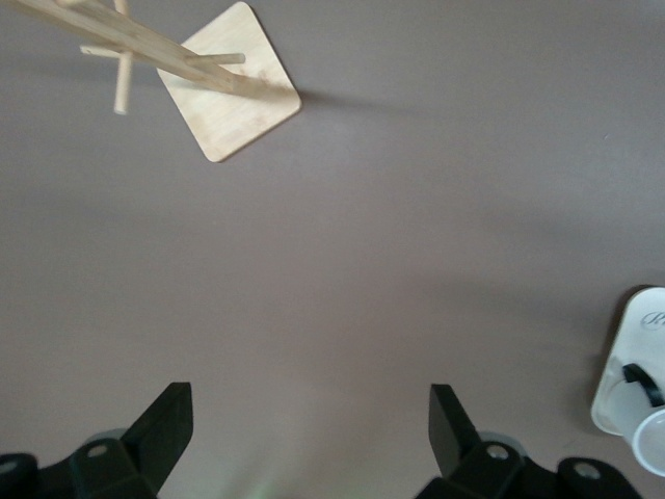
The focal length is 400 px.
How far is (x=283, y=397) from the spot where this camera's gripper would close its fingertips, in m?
0.527

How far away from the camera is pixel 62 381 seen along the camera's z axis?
0.726 meters

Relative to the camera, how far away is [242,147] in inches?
22.72

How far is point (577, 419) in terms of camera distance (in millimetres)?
584

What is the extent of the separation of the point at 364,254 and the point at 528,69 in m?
0.317

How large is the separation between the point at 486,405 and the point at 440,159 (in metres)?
0.371

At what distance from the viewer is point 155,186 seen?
2.021ft

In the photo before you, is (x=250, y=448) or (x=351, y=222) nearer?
(x=351, y=222)

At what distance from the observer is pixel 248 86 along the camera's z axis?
1.820 feet

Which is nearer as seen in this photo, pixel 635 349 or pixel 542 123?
pixel 542 123

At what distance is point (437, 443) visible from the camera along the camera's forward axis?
136mm

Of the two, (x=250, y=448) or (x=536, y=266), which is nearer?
(x=536, y=266)

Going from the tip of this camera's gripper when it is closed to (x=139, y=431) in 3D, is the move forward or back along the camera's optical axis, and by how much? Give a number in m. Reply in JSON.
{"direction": "back", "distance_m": 0.048}

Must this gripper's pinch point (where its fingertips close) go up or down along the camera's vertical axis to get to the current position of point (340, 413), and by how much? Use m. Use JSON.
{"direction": "down", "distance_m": 0.194}

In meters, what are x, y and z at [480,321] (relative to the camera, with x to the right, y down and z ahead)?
(0.208, 0.097, 0.577)

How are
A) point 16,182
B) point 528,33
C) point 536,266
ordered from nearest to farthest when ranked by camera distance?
point 528,33 < point 536,266 < point 16,182

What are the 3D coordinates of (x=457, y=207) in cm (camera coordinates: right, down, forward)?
(16.6, -6.4, 54.9)

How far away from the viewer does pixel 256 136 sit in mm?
568

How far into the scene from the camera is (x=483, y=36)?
50.0 centimetres

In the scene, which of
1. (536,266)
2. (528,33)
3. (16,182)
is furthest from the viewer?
(16,182)

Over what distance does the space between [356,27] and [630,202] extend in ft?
1.373

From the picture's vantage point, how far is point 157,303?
0.658 metres

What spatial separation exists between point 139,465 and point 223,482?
71.0cm

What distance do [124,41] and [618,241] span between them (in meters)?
0.603

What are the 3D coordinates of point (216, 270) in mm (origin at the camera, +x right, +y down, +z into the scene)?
(-186, 26, 628)

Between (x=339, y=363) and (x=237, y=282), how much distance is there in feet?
0.664

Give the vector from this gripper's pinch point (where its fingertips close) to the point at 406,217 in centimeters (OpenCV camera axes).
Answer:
(10.9, -11.3, 39.9)
